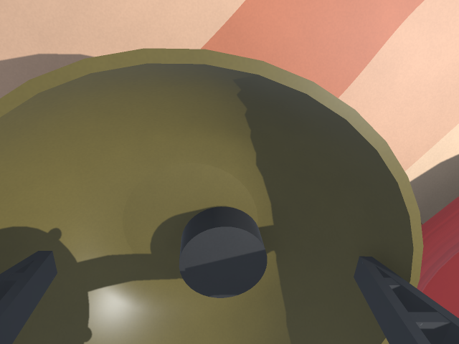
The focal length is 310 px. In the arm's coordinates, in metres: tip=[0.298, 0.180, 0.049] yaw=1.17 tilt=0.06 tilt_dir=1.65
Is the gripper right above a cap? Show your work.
Cap: at (221, 253)
Where the gripper would land: (208, 242)
Offset right in the image ≈ 0.005 m
Offset up in the image ≈ -0.005 m
Image right, in the arm's axes = (cos(yaw), sin(yaw)) = (cos(1.17), sin(1.17)) = (0.390, 0.921)
Image up, in the arm's axes = (-sin(yaw), cos(yaw)) = (-0.921, 0.390)
Move = offset right × image right + offset up × image up = 0.005 × (0.390, 0.921) + (-0.005) × (-0.921, 0.390) = (0.007, 0.003) m
Goal = tip + move = (0.298, 0.180) + (0.007, 0.003) = (0.305, 0.183) m
Distance to move = √(0.007² + 0.003²) = 0.008 m
Lined up (within 0.02 m)? 0.008 < 0.02, so yes
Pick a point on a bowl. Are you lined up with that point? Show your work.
Bowl: at (176, 158)
Where the gripper would land: (208, 242)
Offset right in the image ≈ -0.013 m
Offset up in the image ≈ 0.028 m
Image right, in the arm's axes = (cos(yaw), sin(yaw)) = (cos(1.17), sin(1.17)) = (0.390, 0.921)
Image up, in the arm's axes = (-sin(yaw), cos(yaw)) = (-0.921, 0.390)
Move = offset right × image right + offset up × image up = -0.013 × (0.390, 0.921) + 0.028 × (-0.921, 0.390) = (-0.031, -0.001) m
Goal = tip + move = (0.298, 0.180) + (-0.031, -0.001) = (0.267, 0.179) m
Distance to move = √((-0.031)² + (-0.001)²) = 0.031 m
Lined up (within 0.02 m)? 0.031 ≥ 0.02, so no
